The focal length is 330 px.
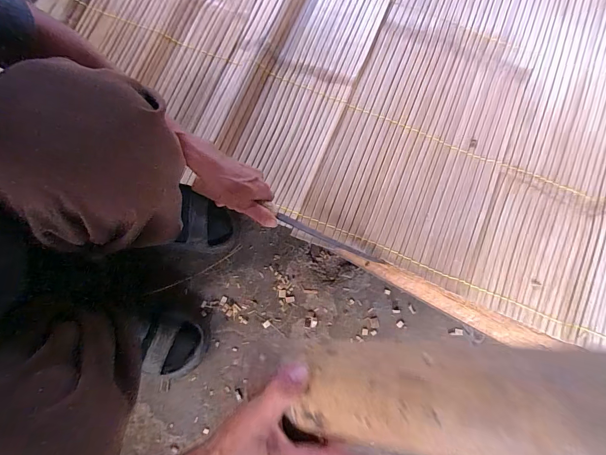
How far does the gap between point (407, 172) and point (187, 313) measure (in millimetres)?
457

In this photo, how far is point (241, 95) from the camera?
0.591 metres

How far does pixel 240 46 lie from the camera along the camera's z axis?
61.3cm

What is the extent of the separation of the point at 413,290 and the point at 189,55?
0.597 m

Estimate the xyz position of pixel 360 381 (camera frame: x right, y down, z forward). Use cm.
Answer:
(4.3, 11.6, 25.5)

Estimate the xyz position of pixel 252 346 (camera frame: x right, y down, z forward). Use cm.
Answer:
(-8.6, 20.3, 57.6)

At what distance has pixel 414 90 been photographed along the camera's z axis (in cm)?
60.1

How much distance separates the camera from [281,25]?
0.598 meters

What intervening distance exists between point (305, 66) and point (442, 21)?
284 millimetres

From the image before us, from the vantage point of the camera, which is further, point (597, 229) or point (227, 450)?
point (597, 229)

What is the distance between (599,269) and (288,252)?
1.695 ft

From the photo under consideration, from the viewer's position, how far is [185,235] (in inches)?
22.34

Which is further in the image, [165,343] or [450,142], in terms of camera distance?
[450,142]

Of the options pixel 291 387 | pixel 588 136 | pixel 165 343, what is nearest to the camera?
pixel 291 387

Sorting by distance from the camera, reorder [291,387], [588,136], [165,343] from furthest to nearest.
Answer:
1. [588,136]
2. [165,343]
3. [291,387]

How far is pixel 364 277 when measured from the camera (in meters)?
0.605

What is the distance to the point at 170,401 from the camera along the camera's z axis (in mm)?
556

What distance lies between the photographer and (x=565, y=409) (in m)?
0.194

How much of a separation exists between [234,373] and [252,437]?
32.3cm

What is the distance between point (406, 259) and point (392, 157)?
0.184 metres

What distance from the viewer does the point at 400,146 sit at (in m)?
0.596

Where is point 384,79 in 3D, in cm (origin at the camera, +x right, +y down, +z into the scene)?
(15.1, -27.6, 60.2)

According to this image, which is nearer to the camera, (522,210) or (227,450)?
(227,450)
